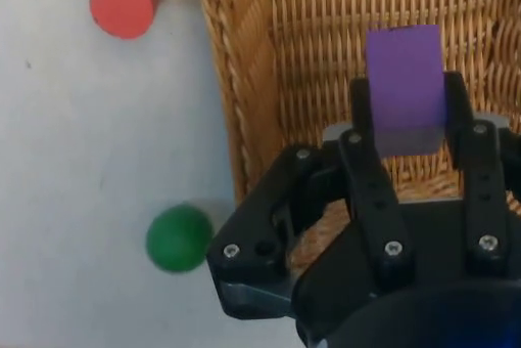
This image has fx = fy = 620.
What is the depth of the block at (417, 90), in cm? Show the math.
Actual size: about 2.5 cm
Edges: (370, 94), (444, 88)
Apparent size = sqrt((444 - 370)^2 + (94 - 88)^2) = 74 px
Depth = focal length * actual size / apparent size = 620 * 2.5 / 74 = 20.9 cm
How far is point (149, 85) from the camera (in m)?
0.376
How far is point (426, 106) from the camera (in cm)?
20.5
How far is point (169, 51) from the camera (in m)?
0.366
